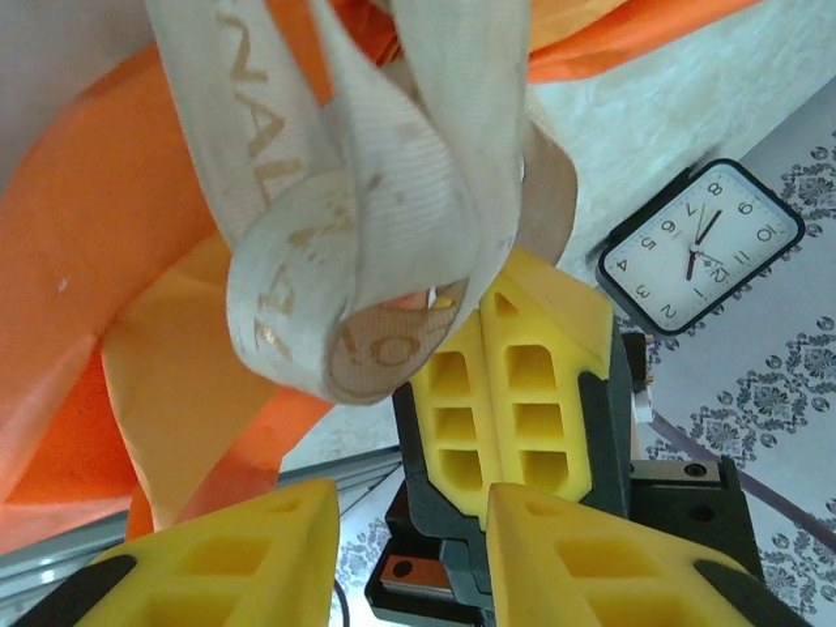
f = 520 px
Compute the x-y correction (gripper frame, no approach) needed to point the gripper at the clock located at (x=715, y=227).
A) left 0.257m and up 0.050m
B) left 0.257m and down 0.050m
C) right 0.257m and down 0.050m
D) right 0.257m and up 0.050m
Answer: C
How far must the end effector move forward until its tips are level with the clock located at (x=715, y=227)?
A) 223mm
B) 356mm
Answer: B
